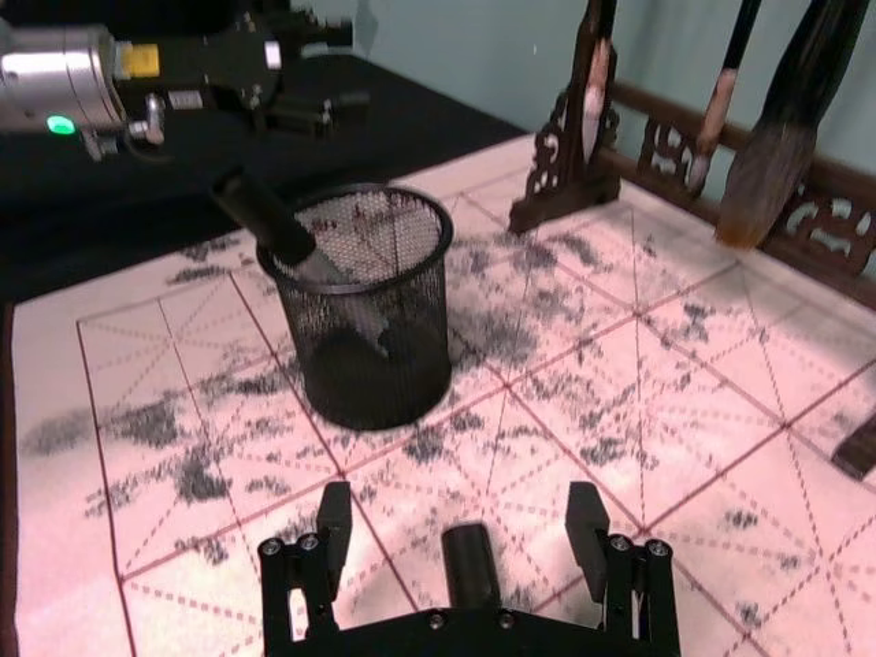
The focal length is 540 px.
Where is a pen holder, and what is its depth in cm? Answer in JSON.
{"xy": [371, 344], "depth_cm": 24.2}
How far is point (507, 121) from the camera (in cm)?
58.3
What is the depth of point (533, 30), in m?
0.509
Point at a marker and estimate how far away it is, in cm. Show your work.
Position in the image: (468, 564)
Opposite edges: (445, 571), (493, 563)
Apparent span = sqrt((493 - 445)**2 + (571 - 563)**2) = 49 px
Real span ~ 1.9 cm
Distance from the camera = focal length * real span / apparent span = 540 * 1.9 / 49 = 20.9 cm
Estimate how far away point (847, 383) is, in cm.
28.4
